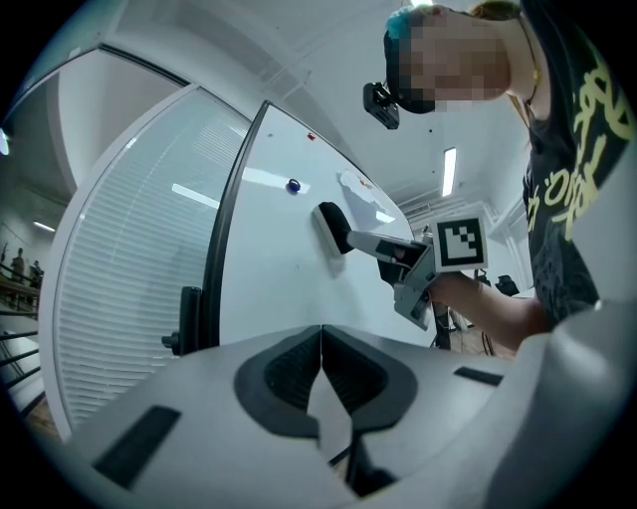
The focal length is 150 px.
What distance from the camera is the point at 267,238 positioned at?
214 mm

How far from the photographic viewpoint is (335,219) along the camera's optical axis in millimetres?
289

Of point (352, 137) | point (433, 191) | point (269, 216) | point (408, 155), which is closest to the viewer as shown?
point (269, 216)

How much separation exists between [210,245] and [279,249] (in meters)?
0.095

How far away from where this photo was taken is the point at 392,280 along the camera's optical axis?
0.771ft

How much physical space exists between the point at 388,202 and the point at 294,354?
919mm

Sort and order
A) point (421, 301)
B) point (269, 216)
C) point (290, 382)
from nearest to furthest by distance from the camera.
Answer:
1. point (290, 382)
2. point (421, 301)
3. point (269, 216)

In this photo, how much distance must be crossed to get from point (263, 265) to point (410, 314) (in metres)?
0.220

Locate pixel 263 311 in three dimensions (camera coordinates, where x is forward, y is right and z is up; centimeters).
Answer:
(17.6, -7.2, -7.1)

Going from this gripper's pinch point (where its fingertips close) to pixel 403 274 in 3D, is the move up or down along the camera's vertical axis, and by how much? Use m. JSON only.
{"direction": "up", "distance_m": 0.025}

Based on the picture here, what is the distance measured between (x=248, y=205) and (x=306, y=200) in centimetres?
12.9

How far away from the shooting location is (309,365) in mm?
87

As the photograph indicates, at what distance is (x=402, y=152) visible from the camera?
2.252 meters

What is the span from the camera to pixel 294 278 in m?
0.223

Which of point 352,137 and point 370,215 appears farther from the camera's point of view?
point 352,137

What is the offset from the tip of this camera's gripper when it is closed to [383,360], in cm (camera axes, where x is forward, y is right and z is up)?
(-5.2, 2.1, 0.5)

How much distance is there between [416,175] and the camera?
270.5 centimetres

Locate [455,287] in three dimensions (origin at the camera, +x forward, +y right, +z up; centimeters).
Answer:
(15.5, 17.5, -4.2)

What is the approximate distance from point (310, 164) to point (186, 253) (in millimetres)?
795

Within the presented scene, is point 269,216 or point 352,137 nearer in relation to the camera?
point 269,216

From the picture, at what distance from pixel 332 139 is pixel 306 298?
8.943ft

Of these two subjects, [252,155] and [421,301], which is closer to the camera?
[421,301]

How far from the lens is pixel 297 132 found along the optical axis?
15.01 inches

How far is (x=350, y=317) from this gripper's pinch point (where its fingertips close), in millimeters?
192

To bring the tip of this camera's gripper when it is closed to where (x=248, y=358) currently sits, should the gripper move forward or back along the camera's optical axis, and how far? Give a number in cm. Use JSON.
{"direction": "back", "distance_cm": 4.9}

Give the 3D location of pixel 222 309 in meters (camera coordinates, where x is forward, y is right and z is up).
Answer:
(0.144, -0.109, -0.060)

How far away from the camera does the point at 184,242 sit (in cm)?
66.5
